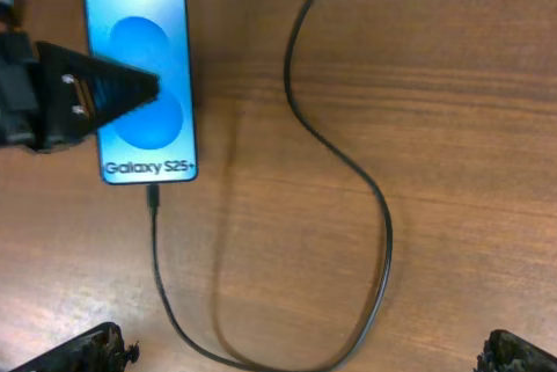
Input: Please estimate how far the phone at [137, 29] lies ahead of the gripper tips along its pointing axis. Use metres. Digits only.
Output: 0.245
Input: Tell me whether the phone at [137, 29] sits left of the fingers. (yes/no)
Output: yes
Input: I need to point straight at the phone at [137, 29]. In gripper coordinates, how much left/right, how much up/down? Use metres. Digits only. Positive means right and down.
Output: (-0.132, -0.076)
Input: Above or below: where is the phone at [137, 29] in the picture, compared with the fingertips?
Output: above
